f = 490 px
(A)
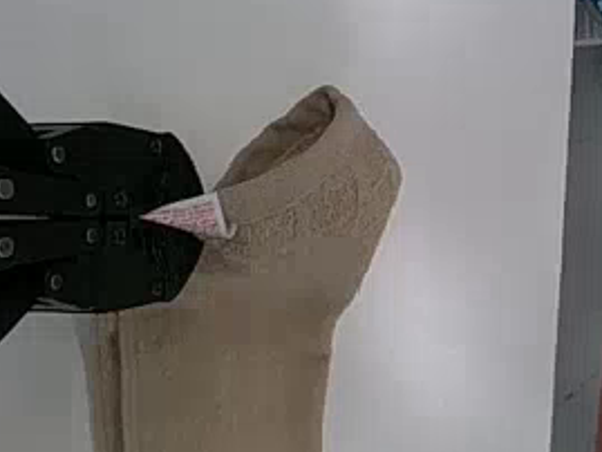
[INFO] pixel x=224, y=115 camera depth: 33.0cm
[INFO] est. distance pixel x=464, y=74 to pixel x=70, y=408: 39.1cm
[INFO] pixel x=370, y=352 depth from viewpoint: 43.8cm
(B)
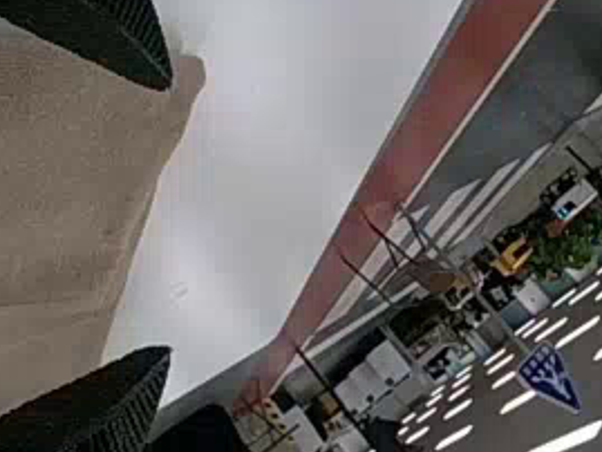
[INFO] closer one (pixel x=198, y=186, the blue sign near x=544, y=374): pixel x=198, y=186
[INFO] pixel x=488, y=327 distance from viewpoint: 878.2cm
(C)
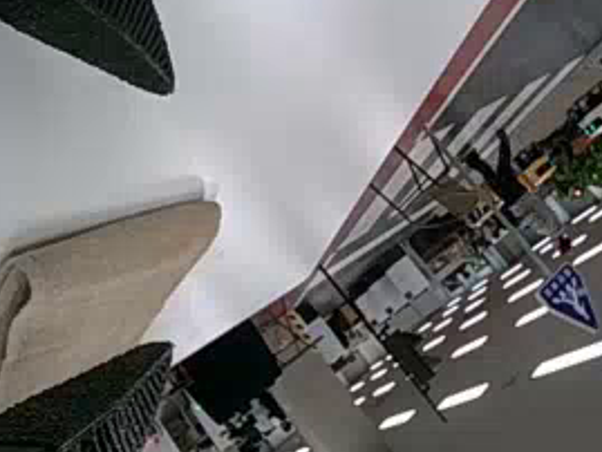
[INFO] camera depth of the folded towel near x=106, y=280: 41.7cm
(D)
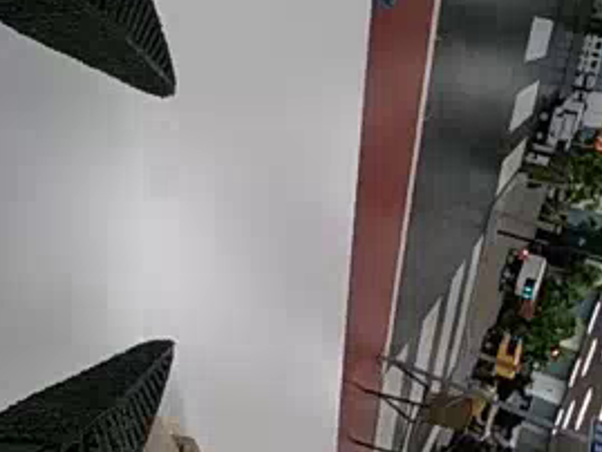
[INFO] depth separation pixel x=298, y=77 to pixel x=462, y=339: 604.0cm
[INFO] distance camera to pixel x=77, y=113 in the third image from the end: 32.5cm
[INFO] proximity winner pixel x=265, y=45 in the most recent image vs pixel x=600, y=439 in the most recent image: pixel x=265, y=45 in the most recent image
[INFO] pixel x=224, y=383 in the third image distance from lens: 461.3cm
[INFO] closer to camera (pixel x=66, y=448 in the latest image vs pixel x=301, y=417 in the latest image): pixel x=66, y=448 in the latest image
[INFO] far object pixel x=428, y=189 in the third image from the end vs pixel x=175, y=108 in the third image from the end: pixel x=428, y=189 in the third image from the end
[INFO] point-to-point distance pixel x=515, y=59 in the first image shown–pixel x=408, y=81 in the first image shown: 13.0cm
